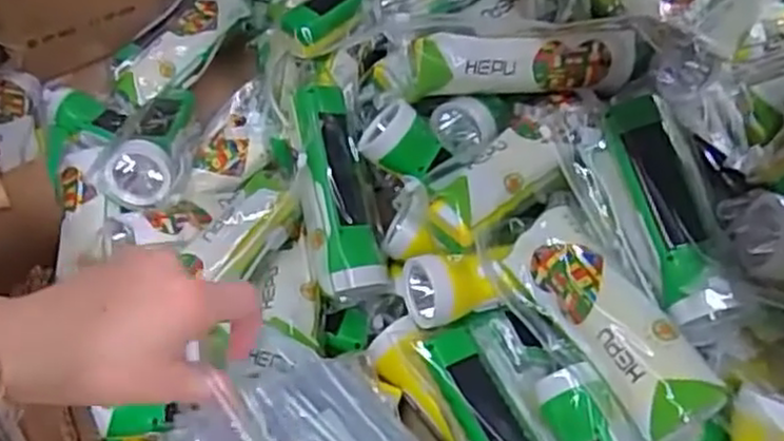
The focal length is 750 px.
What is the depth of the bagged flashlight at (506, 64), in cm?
59.1
